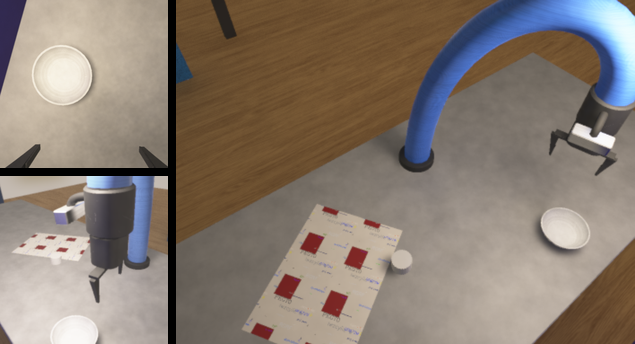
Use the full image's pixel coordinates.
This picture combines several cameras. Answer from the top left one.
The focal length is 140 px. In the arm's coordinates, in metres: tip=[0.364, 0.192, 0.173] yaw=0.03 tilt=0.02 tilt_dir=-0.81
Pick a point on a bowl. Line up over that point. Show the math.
Bowl: at (61, 75)
Going straight down, the gripper lands at: (88, 106)
Offset right in the picture ≈ -0.052 m
Offset up in the picture ≈ 0.062 m
Picture right, in the arm's axes = (cos(yaw), sin(yaw)) = (cos(0.03), sin(0.03)) = (1.000, 0.030)
Picture up, in the arm's axes = (-sin(yaw), cos(yaw)) = (-0.030, 1.000)
Move = offset right × picture right + offset up × picture up = -0.052 × (1.000, 0.030) + 0.062 × (-0.030, 1.000) = (-0.054, 0.060) m
Goal = tip + move = (0.364, 0.192) + (-0.054, 0.060) = (0.310, 0.252) m
Distance to move = √((-0.054)² + 0.060²) = 0.081 m
Lined up already (within 0.02 m)? 0.081 ≥ 0.02, so no
